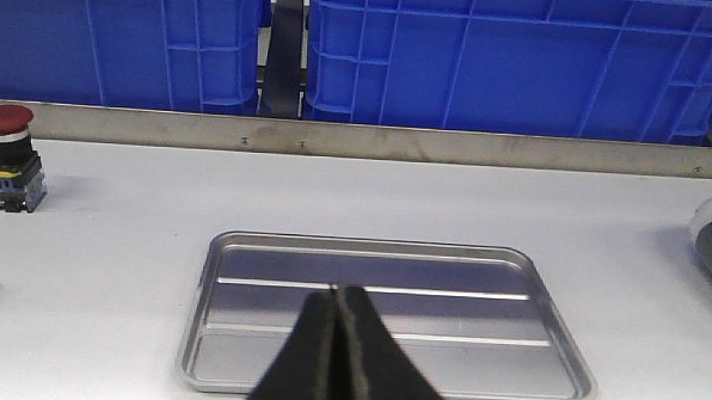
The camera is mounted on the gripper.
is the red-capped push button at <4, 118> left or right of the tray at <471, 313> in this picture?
Left.
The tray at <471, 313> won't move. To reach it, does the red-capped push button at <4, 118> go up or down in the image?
Down.
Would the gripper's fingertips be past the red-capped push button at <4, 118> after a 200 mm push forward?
No.
